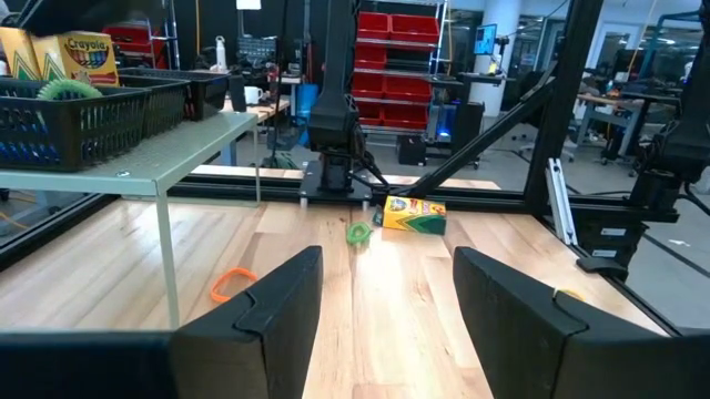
How far should the end effector advance along its axis to be level with the black basket seen at x=62, y=134 (centimeters)? -> 14.9
Quick sanity check: is the box seen at x=74, y=53 closer than 58 cm to the end effector tips? -> Yes
How far must the end effector travel sideways and vertically to aim directly at the black basket seen at x=62, y=134 (centimeters)? -> left: 21.4, up: 1.6
